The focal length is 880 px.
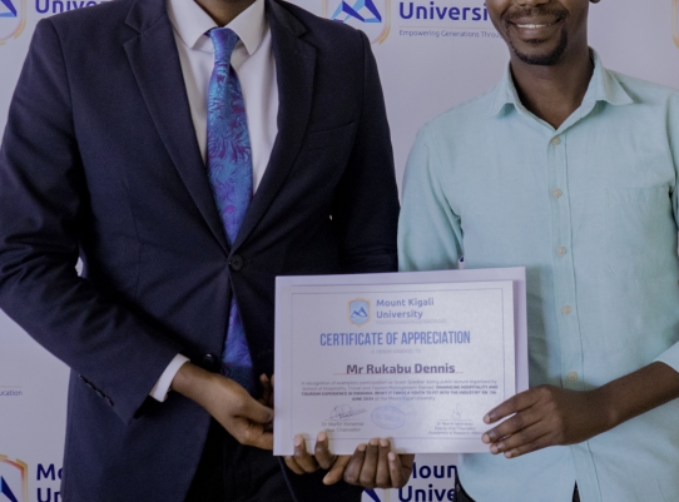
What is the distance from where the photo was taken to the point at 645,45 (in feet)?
8.23

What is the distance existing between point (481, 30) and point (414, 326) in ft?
4.33

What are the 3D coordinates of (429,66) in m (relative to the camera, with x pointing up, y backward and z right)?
(0.53, -2.53, 0.26)

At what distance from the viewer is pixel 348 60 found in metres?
1.66

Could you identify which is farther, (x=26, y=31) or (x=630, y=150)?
(x=26, y=31)

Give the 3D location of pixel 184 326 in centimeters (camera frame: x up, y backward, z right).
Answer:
(-12, -151, -26)

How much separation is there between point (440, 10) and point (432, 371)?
4.51 ft

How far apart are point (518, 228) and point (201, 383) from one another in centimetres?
58

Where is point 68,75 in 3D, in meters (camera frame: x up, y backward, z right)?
(0.29, -1.50, -0.45)

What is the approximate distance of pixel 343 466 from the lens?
1516mm

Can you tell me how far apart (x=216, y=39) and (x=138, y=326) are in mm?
505

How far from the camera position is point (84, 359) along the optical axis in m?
1.48

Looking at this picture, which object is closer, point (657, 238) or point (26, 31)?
point (657, 238)

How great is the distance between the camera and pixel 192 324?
1508mm

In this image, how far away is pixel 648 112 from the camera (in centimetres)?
147

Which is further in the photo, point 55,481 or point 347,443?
point 55,481

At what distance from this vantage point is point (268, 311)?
5.01 ft

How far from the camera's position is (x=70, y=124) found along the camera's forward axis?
150 cm

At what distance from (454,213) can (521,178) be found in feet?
0.53

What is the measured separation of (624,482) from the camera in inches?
56.4

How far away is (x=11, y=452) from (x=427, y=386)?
163cm
